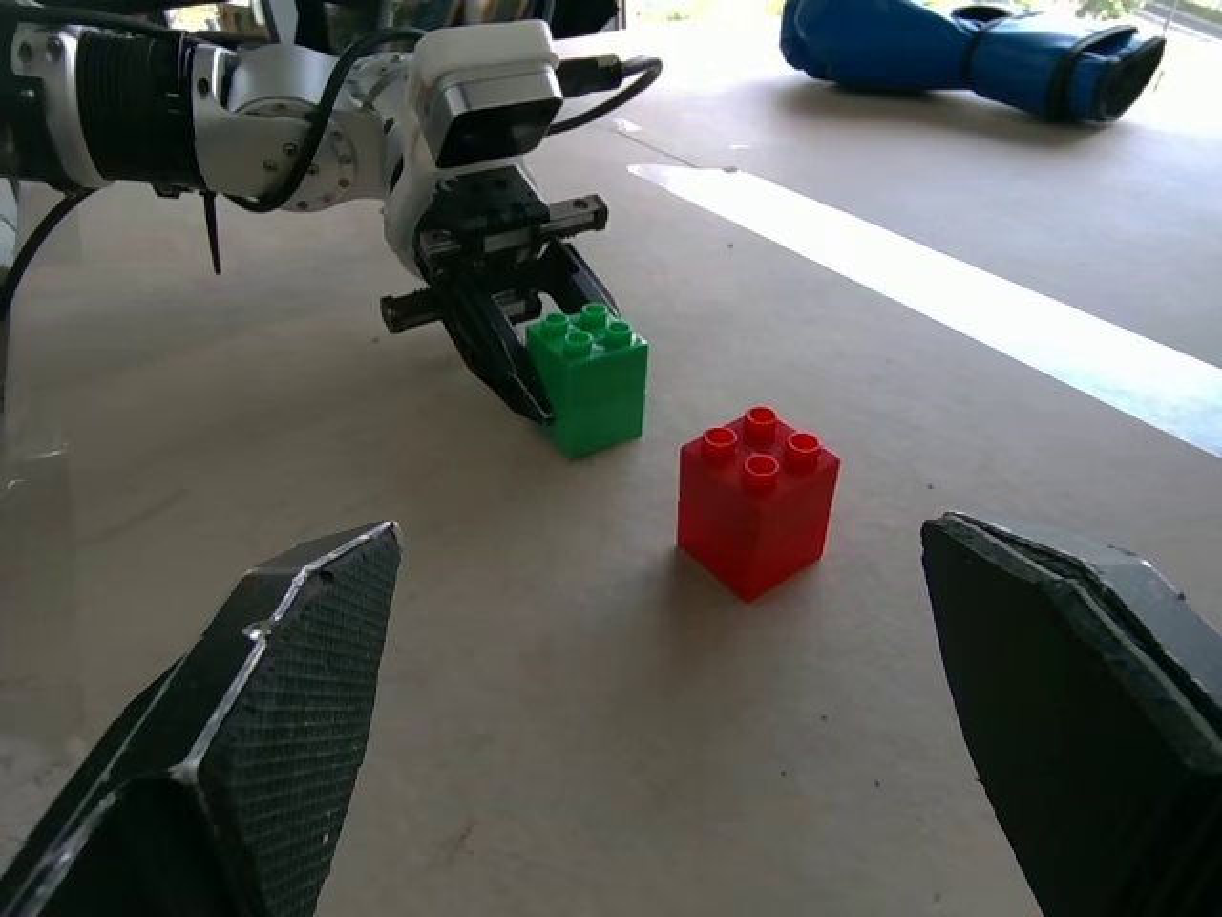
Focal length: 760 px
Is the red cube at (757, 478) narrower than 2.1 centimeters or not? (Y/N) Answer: N
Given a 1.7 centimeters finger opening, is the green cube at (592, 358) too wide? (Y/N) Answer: Y
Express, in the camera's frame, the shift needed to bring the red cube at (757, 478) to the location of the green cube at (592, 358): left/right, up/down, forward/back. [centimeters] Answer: 4.1 centimeters left, 3.7 centimeters up, 5.1 centimeters forward
